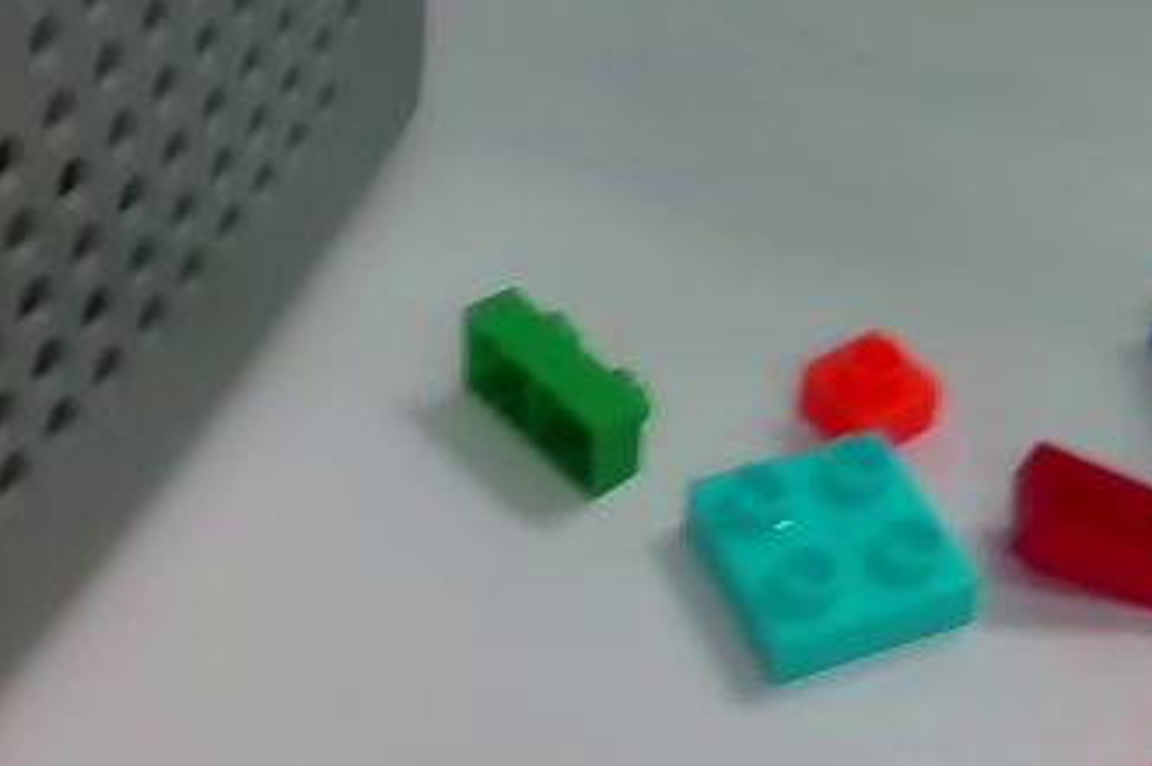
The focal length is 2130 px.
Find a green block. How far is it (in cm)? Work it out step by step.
Location: (579, 410)
Endpoints: (467, 309), (637, 460)
Span in pixels = √((637 − 467)² + (460 − 309)²) = 227 px
True span ≈ 3.4 cm
Depth = focal length × true span / span in pixels = 2130 × 3.4 / 227 = 31.9 cm
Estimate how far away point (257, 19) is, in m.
0.286
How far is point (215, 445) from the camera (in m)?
0.316
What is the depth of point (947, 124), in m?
0.392
